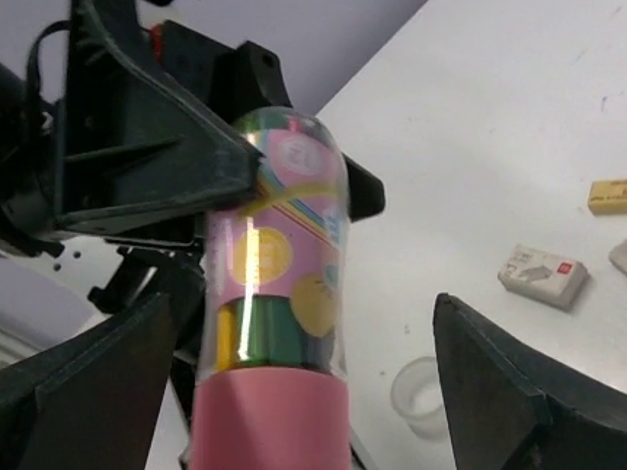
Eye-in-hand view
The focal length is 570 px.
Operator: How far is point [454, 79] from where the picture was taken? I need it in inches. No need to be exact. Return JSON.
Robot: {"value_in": 24}
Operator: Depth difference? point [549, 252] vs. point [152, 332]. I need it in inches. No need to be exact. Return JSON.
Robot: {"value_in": 11}
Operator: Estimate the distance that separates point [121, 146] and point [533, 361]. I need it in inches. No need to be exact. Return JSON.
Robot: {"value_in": 6}
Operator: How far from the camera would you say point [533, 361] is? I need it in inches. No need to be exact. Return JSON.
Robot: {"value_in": 4}
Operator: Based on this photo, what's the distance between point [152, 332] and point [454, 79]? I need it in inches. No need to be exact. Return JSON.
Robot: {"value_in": 22}
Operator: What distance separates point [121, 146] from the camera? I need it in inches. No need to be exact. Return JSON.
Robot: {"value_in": 8}
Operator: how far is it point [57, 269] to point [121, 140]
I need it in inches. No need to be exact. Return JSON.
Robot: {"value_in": 13}
